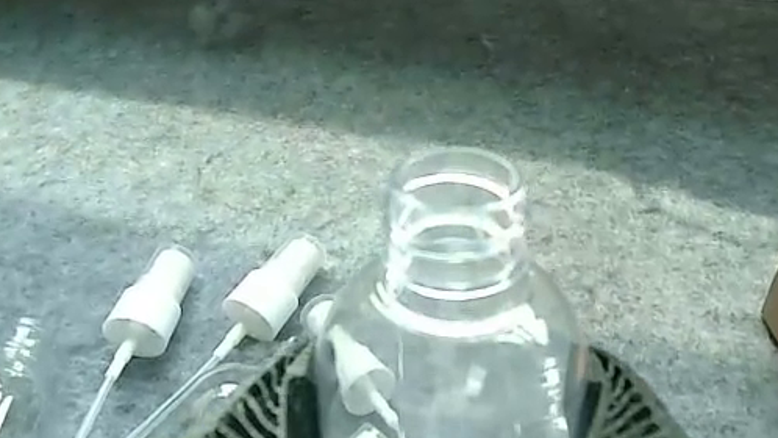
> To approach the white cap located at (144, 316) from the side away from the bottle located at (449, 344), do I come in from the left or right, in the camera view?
Left
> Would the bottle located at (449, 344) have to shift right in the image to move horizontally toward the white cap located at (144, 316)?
No
